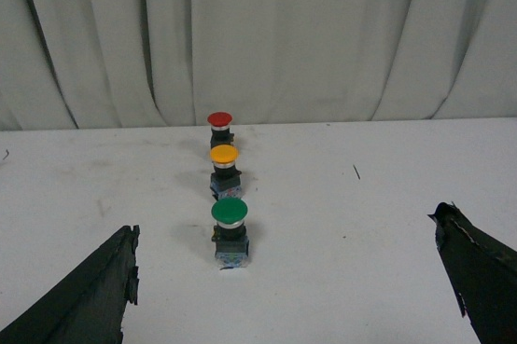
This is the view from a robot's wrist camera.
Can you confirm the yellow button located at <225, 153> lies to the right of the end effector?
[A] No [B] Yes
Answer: [A] No
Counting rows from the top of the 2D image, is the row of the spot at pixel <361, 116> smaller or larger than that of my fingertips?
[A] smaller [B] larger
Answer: [A] smaller
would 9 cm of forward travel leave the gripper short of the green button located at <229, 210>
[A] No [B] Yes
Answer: [B] Yes
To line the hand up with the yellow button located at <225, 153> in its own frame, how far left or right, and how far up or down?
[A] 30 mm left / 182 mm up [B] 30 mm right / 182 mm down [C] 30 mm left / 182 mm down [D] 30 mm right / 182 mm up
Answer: [C] 30 mm left / 182 mm down
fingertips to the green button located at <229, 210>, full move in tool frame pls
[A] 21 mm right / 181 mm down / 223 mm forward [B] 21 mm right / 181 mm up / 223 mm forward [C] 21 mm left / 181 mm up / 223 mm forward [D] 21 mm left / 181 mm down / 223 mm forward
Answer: [D] 21 mm left / 181 mm down / 223 mm forward
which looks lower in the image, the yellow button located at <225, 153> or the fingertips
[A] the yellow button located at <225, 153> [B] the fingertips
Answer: [B] the fingertips
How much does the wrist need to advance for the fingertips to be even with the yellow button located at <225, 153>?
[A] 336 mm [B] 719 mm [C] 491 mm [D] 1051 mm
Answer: [A] 336 mm
